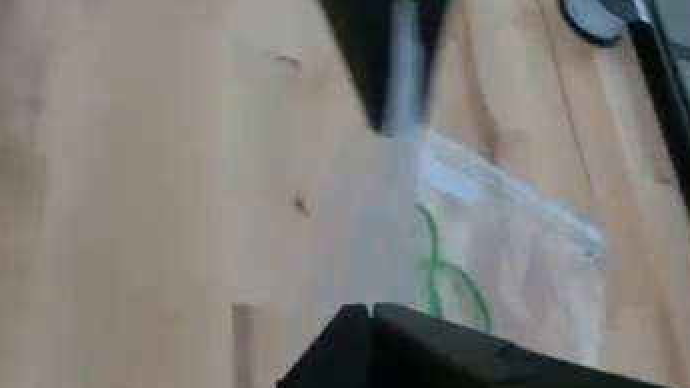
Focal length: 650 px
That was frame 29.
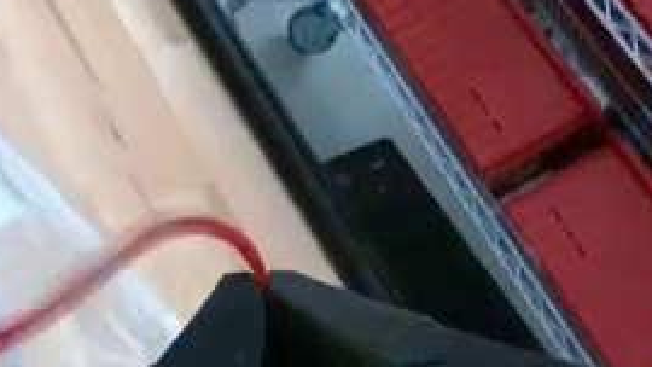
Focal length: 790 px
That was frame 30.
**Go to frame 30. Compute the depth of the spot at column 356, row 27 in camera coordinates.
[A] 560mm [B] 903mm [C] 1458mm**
C

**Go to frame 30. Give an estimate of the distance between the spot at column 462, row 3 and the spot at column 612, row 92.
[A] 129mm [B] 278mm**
B

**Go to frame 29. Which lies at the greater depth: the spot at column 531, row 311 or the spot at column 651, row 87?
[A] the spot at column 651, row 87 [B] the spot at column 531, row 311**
A

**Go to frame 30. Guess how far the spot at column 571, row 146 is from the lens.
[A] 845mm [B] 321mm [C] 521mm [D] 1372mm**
D

